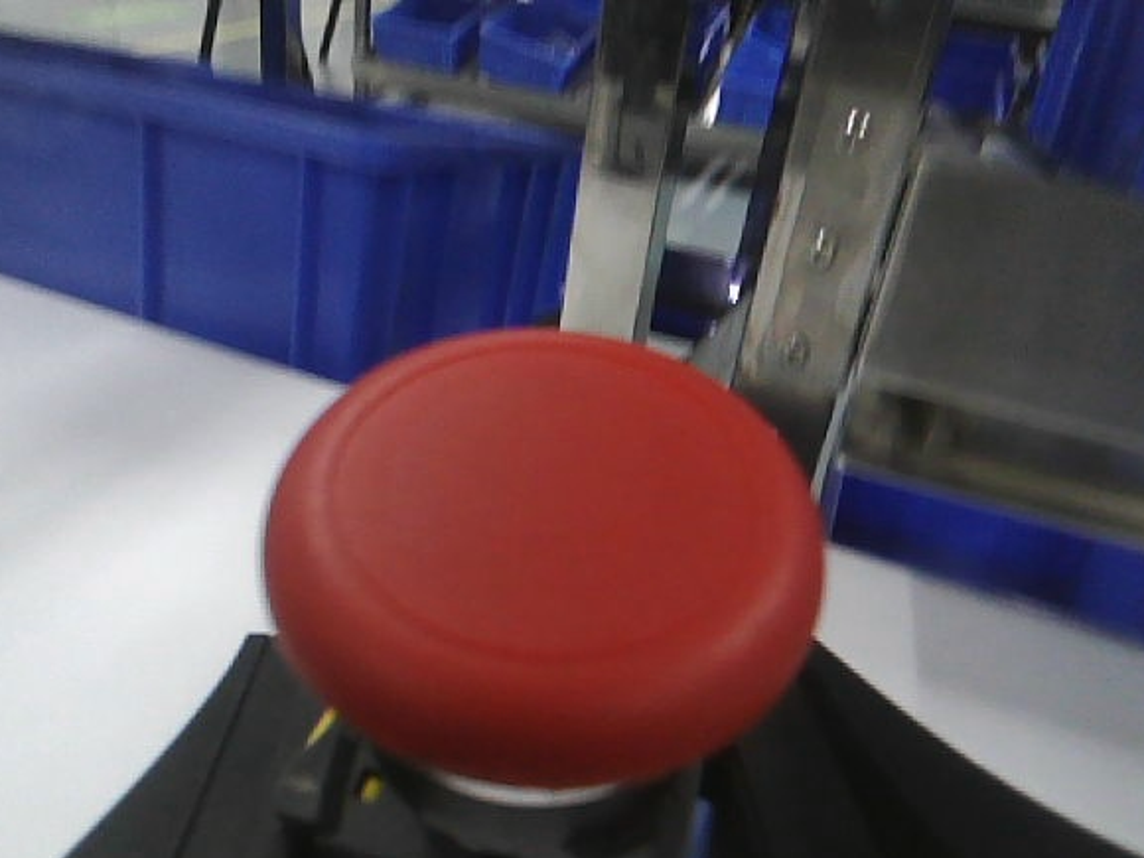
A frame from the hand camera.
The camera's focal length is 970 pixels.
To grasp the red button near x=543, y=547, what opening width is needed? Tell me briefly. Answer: Around 4.2 cm across.
